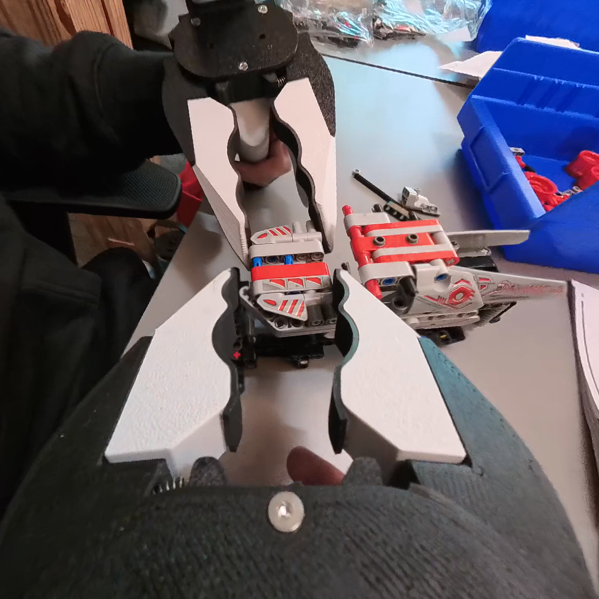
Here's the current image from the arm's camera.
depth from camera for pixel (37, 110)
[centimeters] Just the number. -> 24.7
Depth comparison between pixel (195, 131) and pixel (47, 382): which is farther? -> pixel (47, 382)
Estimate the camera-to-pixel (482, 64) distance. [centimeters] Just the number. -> 45.9
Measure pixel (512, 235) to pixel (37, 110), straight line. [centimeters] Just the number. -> 36.7
